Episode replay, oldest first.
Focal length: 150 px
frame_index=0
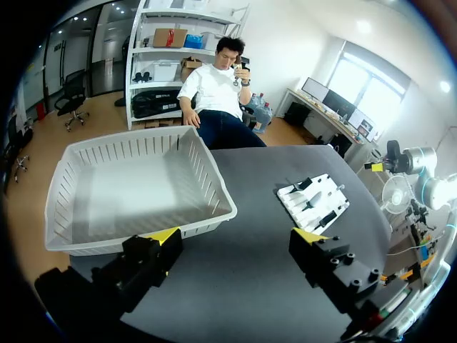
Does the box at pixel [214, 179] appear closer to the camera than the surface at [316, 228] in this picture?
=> Yes
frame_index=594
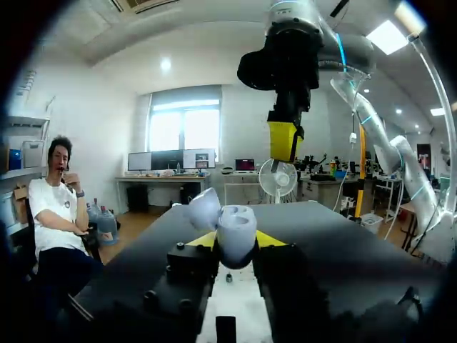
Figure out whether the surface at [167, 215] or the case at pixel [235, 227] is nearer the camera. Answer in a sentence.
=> Between the surface at [167, 215] and the case at pixel [235, 227], the nearer to the camera turns out to be the case at pixel [235, 227].
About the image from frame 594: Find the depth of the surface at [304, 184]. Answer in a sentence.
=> The surface at [304, 184] lies at roughly 1.681 metres from the camera.
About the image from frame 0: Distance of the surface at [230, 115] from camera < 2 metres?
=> Yes
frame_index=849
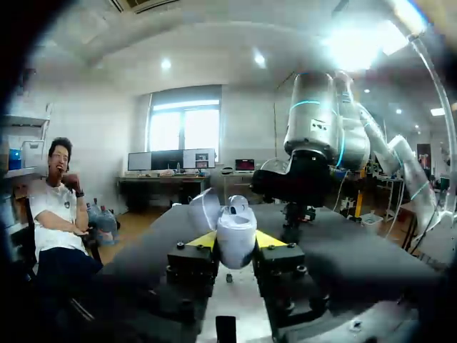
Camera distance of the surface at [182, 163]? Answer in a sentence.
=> Measured from the camera, the surface at [182, 163] is 2.431 metres away.
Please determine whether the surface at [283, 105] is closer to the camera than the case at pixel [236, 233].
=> No
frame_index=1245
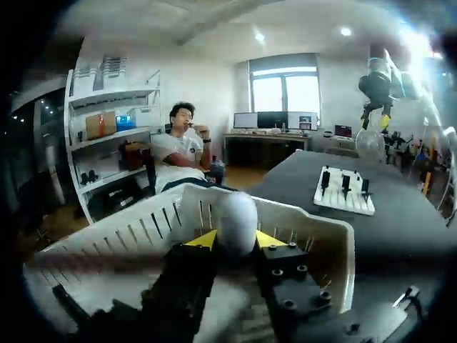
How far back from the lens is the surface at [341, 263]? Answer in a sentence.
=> The range from the camera to the surface at [341, 263] is 0.086 metres.
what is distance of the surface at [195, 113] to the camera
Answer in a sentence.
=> Measured from the camera, the surface at [195, 113] is 2.409 metres away.
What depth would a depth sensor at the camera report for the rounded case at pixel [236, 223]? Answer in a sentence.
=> The distance from the camera to the rounded case at pixel [236, 223] comes out to 0.085 metres.
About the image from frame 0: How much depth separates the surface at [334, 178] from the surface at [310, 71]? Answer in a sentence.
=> From the viewpoint, the surface at [310, 71] is farther than the surface at [334, 178] by approximately 1.762 metres.
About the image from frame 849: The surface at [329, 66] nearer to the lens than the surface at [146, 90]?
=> Yes
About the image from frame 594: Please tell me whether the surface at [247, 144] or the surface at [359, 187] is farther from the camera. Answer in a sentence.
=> Measured from the camera, the farther of the surface at [247, 144] and the surface at [359, 187] is the surface at [247, 144].
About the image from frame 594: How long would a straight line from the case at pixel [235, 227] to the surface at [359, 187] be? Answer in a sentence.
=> The distance separating the case at pixel [235, 227] and the surface at [359, 187] is roughly 1.093 metres.
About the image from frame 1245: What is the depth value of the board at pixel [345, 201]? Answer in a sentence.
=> The distance from the camera to the board at pixel [345, 201] is 0.270 metres.
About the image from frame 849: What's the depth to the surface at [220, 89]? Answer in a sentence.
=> Along the camera's viewing axis, the surface at [220, 89] is 2.705 metres out.
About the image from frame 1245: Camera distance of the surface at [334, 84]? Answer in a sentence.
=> The surface at [334, 84] appears at a camera distance of 2.056 metres.
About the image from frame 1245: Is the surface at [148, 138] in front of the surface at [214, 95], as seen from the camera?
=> Yes
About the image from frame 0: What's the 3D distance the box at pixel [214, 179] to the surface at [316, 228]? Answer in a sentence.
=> Going straight from the box at pixel [214, 179] to the surface at [316, 228] covers 0.275 metres.
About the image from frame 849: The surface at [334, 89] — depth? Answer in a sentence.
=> The distance between the lens and the surface at [334, 89] is 0.206 metres.
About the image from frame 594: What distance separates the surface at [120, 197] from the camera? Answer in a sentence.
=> The surface at [120, 197] lies at roughly 2.172 metres from the camera.
